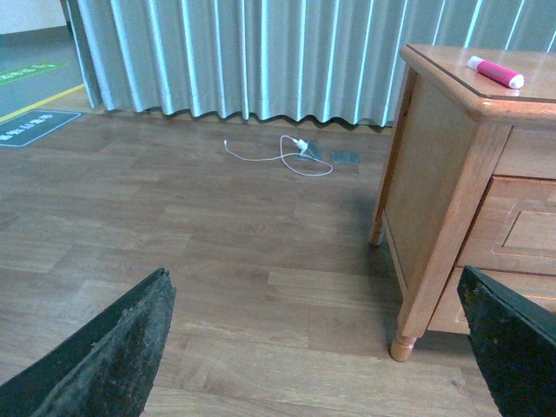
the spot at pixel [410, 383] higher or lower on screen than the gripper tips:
lower
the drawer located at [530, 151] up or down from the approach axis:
down
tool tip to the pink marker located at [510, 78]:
43.9 cm
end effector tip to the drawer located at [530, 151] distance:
43.4 cm
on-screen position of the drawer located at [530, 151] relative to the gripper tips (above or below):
above
